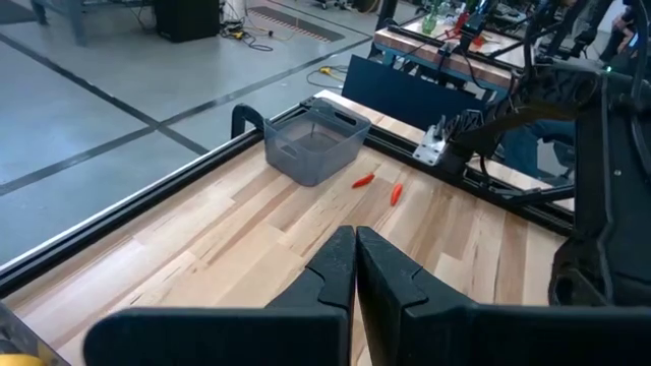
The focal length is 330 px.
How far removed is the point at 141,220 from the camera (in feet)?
1.559

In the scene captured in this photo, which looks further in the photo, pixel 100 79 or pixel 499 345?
pixel 100 79

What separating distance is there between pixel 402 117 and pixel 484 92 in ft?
1.314

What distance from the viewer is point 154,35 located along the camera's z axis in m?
3.311

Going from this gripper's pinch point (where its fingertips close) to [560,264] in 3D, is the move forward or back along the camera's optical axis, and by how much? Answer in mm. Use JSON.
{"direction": "forward", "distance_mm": 137}

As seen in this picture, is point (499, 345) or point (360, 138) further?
point (360, 138)

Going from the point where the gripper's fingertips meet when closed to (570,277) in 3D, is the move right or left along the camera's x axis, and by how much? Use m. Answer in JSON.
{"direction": "right", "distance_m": 0.161}

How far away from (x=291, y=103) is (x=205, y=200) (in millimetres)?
2346

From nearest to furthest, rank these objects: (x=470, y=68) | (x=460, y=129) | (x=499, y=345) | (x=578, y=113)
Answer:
(x=499, y=345) → (x=578, y=113) → (x=460, y=129) → (x=470, y=68)

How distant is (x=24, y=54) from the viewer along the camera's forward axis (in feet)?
8.419

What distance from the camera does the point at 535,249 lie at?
58.9 cm

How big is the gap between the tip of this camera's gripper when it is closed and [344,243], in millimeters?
21

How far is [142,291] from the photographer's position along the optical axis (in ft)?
1.297

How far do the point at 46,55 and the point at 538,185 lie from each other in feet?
11.397

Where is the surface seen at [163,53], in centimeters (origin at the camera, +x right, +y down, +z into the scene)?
(-152.0, -122.5, 302.5)

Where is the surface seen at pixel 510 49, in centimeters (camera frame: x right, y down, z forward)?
(97.0, -72.5, 173.3)

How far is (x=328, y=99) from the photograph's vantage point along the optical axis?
2.690ft

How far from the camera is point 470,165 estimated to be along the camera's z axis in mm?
744

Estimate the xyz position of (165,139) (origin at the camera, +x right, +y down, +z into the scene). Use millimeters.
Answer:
(-1025, -290, 2073)

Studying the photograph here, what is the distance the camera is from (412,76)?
5.241 ft

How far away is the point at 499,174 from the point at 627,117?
0.498 meters

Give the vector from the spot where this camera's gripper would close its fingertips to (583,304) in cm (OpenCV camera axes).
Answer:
(15.9, 5.9, 10.5)

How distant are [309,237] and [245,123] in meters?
0.344

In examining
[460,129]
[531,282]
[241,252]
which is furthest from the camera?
[460,129]

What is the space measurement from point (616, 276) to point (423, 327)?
24.3 centimetres

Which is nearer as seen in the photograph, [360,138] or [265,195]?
[265,195]

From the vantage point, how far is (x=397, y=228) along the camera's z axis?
1.850 feet
